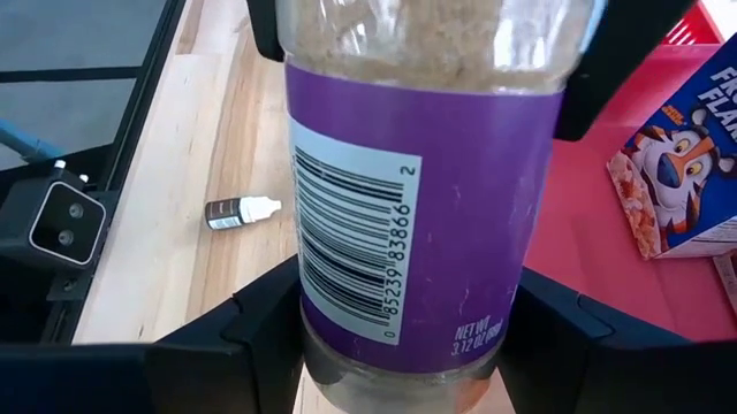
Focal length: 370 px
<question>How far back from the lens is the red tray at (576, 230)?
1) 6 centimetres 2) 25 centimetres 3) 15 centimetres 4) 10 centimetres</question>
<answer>2</answer>
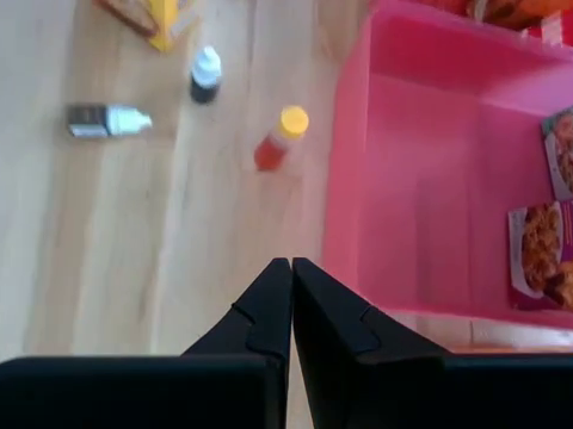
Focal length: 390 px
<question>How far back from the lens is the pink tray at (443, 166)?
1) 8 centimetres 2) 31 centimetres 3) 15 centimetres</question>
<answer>2</answer>
